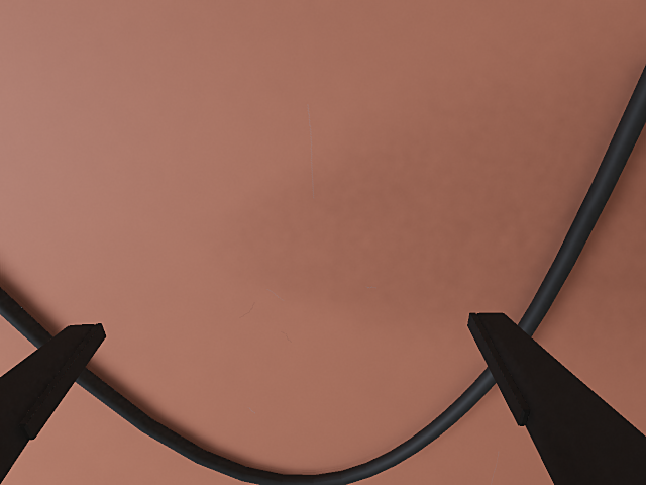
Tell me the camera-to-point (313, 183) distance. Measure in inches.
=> 4.5
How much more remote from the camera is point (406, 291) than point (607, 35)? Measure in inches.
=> 1.3
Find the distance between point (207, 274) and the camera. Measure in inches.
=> 5.0
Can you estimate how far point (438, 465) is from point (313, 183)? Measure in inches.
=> 5.4
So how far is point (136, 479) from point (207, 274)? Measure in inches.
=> 4.5
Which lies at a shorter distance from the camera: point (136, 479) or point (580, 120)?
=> point (580, 120)
